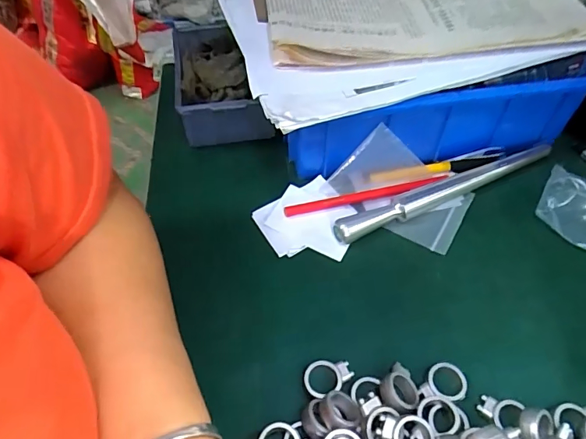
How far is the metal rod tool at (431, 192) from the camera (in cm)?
40.1
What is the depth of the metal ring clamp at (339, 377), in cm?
30.0
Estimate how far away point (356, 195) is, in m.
0.395
